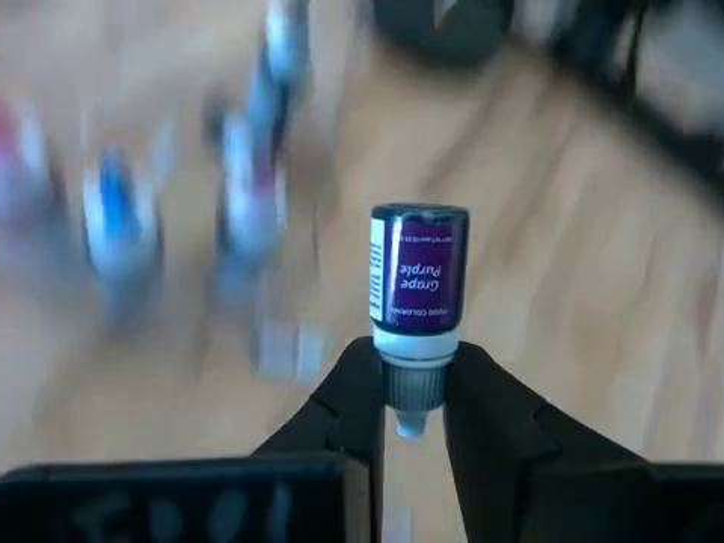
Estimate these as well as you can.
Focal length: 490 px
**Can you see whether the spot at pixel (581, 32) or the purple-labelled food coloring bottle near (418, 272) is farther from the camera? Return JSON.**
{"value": "spot at pixel (581, 32)"}

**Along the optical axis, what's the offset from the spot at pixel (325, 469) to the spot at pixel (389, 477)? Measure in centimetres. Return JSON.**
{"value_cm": 25.7}

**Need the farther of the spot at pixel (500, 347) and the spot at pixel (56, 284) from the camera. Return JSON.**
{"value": "spot at pixel (500, 347)"}

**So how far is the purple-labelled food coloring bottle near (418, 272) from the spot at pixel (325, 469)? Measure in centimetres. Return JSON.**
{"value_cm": 5.0}

